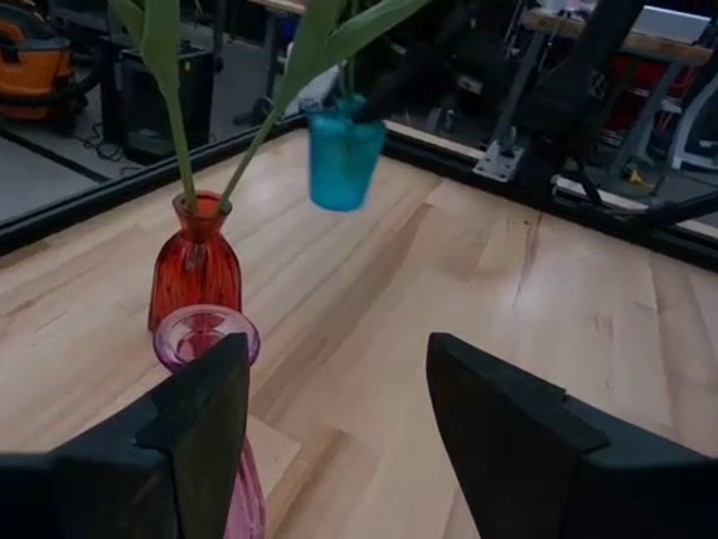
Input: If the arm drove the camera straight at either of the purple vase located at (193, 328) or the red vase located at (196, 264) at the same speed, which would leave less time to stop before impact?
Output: the purple vase
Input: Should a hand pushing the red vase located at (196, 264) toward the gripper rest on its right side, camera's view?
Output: no
